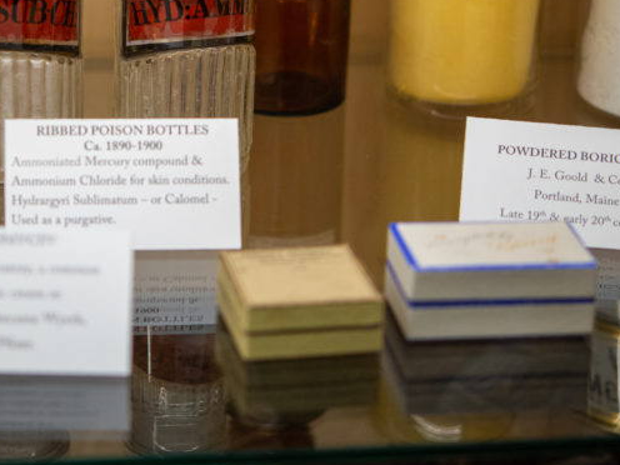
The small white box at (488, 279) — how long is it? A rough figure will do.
Around 3 inches long.

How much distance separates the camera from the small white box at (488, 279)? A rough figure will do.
30 inches, roughly.

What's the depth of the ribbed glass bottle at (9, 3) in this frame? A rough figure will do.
About 33 inches.

